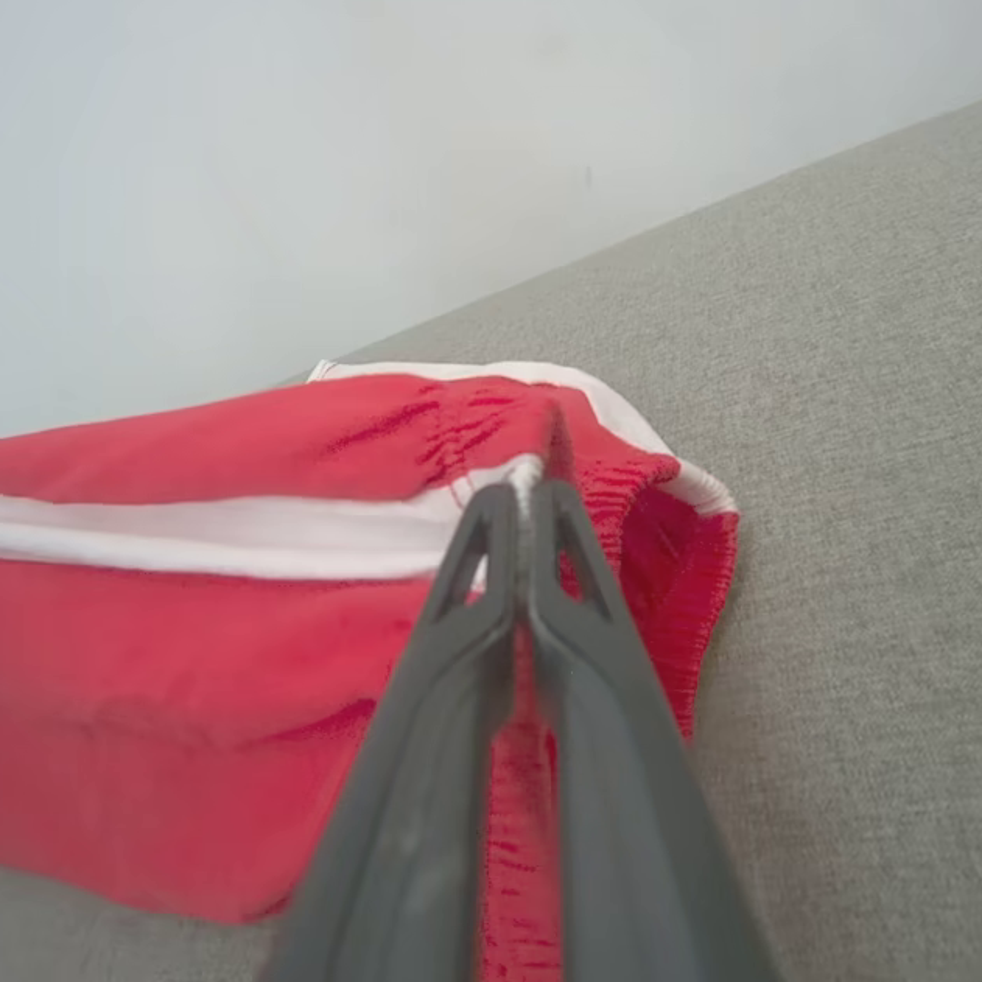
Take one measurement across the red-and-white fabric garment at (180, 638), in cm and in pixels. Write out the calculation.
Physical size ≈ 13.6 cm
Endpoints: (138, 417), (234, 920)
Size in pixels = √((234 - 138)² + (920 - 417)²) = 512 px
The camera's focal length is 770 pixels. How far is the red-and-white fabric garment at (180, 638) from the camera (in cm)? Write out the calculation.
Distance from the camera = focal length × physical size / size in pixels = 770 × 13.6 / 512 = 20.5 cm
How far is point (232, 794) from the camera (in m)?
0.191
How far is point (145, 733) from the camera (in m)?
0.199
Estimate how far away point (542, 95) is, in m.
0.560
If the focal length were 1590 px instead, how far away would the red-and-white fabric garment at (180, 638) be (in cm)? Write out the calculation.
Distance from the camera = focal length × physical size / size in pixels = 1590 × 13.6 / 512 = 42.2 cm
